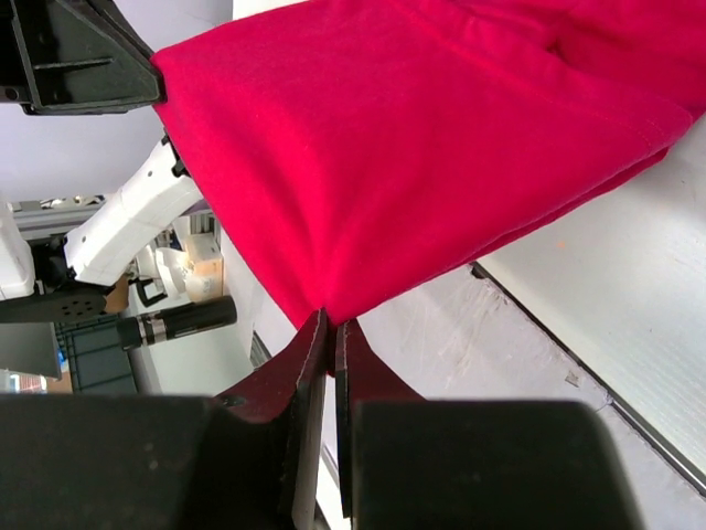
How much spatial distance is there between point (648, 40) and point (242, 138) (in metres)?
0.189

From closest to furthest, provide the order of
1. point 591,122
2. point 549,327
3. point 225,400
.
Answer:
point 225,400
point 591,122
point 549,327

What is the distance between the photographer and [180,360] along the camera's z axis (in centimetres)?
255.0

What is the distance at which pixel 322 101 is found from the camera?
0.615ft

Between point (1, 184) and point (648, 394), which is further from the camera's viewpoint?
point (1, 184)

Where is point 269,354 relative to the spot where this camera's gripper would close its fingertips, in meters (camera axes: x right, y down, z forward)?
(-0.155, 0.144, 0.683)

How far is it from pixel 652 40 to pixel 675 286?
11.7cm

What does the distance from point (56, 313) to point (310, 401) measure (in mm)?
549

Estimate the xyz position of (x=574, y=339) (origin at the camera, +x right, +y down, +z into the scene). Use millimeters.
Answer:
(138, 42, 269)

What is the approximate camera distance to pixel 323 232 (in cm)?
15.7

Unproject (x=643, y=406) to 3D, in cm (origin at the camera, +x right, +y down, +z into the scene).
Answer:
(16.3, 7.6, 24.0)

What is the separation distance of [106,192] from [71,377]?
203.2 cm

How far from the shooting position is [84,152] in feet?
2.279

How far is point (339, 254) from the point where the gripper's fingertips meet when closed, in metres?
0.023

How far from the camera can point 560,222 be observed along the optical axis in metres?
0.261

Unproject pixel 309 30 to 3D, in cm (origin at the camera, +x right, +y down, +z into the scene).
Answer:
(-2.3, -12.8, 22.8)

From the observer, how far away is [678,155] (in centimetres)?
20.3

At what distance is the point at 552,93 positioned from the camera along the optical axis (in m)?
0.189

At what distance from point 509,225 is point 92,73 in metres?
0.239

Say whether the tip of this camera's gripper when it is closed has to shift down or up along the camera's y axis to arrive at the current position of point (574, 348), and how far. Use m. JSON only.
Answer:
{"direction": "down", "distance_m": 0.032}

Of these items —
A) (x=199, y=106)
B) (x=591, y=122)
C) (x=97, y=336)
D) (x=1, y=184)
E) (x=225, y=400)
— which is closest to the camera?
(x=225, y=400)

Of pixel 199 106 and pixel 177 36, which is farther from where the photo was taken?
pixel 177 36

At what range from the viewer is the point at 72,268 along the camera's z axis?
49.3cm

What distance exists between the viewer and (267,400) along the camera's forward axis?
0.242ft

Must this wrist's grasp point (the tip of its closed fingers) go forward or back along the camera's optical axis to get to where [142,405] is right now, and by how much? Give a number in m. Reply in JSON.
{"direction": "back", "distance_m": 0.117}

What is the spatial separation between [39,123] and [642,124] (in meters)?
0.761

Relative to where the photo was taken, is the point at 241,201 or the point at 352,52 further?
the point at 352,52
